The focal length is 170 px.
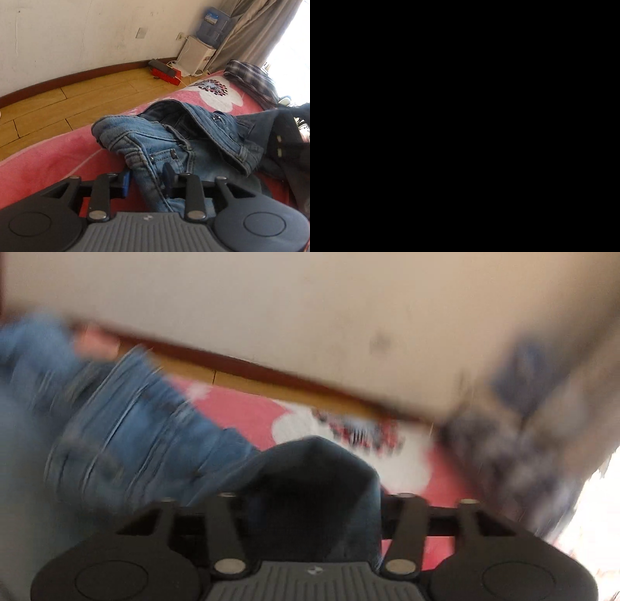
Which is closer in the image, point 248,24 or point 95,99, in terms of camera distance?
point 95,99

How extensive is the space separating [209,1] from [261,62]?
78.9cm

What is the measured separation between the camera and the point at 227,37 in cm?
138.5

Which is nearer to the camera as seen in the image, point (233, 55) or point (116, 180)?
point (116, 180)

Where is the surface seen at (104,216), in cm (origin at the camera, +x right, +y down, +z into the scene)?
(-2.0, 3.7, 5.9)

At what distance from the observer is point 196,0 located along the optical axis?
3.627 ft

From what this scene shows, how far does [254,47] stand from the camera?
1335 millimetres

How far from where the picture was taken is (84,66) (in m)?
0.934

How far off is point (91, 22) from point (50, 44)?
0.794 ft

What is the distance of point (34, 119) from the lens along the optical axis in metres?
0.707

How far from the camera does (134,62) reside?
1244 millimetres

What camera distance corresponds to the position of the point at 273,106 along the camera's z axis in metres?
0.512

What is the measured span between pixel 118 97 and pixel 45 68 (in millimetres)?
487

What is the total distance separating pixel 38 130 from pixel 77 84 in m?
0.407

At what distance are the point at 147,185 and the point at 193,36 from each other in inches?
67.35

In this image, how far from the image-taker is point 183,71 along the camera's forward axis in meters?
1.608

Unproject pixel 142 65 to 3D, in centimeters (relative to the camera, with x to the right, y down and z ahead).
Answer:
(-9.7, -50.2, 133.8)

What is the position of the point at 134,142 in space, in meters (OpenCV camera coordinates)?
(-0.017, 0.014, 0.140)

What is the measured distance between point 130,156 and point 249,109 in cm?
48.9

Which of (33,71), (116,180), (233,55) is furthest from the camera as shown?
(233,55)

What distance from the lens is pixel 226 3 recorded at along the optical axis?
1297 mm

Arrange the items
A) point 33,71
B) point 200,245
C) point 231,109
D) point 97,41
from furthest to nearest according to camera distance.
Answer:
point 97,41, point 33,71, point 231,109, point 200,245

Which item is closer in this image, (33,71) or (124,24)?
(33,71)
